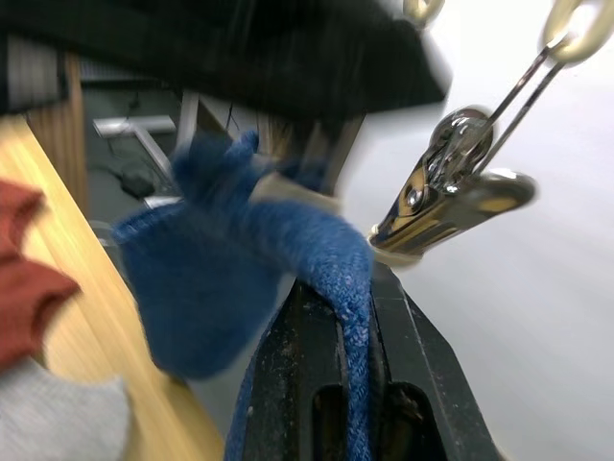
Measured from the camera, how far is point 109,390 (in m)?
0.216

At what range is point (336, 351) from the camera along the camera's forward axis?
0.202 ft

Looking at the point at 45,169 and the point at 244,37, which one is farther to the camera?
the point at 45,169

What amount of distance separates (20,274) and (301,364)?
0.913 ft

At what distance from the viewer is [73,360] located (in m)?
0.231

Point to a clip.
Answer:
[451, 197]

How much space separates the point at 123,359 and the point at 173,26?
0.239m

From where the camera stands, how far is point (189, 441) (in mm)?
221

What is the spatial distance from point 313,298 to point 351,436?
0.024 meters

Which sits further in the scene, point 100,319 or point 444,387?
point 100,319

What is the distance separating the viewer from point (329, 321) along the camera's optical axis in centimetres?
6.6

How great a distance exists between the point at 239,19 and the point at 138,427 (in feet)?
0.769

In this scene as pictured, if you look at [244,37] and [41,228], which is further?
[41,228]

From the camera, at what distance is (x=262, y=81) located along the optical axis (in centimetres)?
6.6

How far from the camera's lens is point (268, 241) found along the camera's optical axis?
8.7cm

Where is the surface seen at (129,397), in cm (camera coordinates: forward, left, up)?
(22.6, 10.8, -10.4)

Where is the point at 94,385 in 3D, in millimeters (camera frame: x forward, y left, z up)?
(217, 124, -94)

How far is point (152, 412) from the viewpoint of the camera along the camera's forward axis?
0.737 feet
